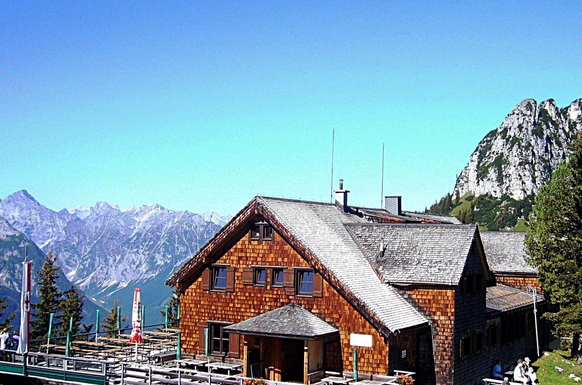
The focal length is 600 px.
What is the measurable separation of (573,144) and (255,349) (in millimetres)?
26608

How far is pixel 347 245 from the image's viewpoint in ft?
98.9

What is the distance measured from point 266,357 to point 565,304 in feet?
71.3

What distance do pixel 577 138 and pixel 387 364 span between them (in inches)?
949

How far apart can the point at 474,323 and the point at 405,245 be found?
5029 mm

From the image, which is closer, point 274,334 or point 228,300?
point 274,334

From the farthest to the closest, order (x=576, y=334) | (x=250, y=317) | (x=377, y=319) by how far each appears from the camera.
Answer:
(x=576, y=334)
(x=250, y=317)
(x=377, y=319)

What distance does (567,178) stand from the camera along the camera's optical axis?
3890cm

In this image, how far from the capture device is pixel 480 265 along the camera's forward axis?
28.7 metres

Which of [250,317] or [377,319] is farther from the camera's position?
[250,317]

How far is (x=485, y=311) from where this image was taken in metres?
29.6

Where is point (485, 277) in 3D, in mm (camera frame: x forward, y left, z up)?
(29610, -9914, -4326)

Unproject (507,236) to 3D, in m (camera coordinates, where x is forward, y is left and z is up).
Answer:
(43.13, -16.00, -3.27)

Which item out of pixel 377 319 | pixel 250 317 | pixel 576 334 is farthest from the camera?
pixel 576 334

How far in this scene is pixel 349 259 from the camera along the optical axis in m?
28.6

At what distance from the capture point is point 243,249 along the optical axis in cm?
2934

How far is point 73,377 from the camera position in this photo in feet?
60.6

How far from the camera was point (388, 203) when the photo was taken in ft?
164

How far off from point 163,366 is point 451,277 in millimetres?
13132

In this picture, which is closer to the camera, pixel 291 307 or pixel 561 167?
pixel 291 307

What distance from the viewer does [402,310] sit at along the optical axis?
25942mm

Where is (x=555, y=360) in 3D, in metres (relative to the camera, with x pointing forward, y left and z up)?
(36.19, -16.78, -10.63)

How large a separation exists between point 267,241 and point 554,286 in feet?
67.3
